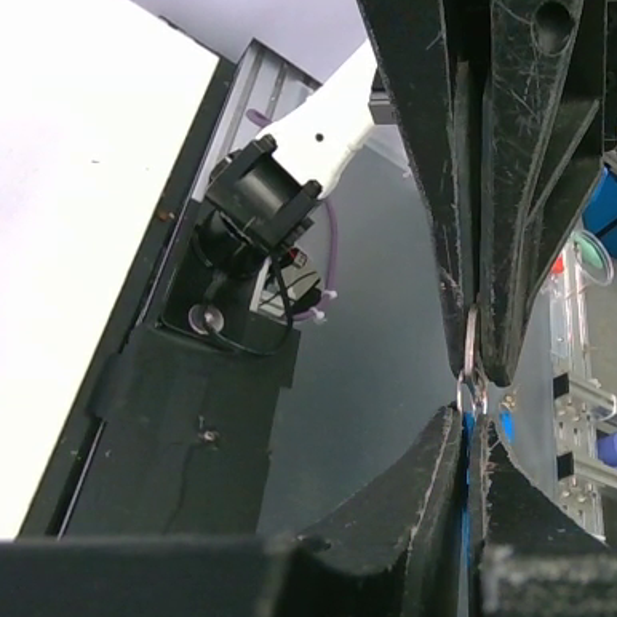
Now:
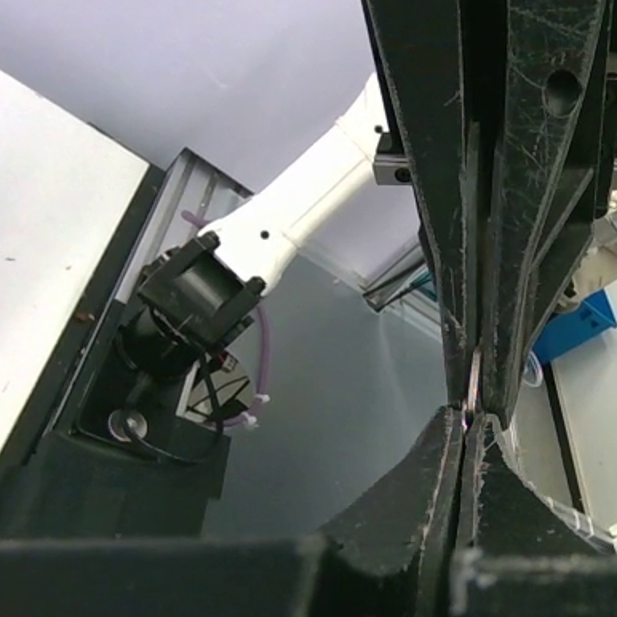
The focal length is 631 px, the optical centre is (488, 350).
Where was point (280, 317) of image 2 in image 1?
[349, 213]
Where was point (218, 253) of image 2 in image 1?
[275, 156]
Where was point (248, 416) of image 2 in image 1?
[317, 311]
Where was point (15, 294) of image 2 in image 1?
[102, 196]
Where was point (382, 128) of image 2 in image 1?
hidden
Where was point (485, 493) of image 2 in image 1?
on the gripper
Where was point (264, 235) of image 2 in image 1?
[319, 138]
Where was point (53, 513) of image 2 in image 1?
[146, 397]
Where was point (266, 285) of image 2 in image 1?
[322, 188]
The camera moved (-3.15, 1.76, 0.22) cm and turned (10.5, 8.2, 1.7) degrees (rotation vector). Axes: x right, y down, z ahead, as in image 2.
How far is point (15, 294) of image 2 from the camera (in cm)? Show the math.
Same point in image 1: (102, 196)
Lens distortion: too large to triangulate
Depth: about 49.1 cm
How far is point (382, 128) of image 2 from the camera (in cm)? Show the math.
Same point in image 1: hidden, so can't triangulate
Depth: about 47.9 cm
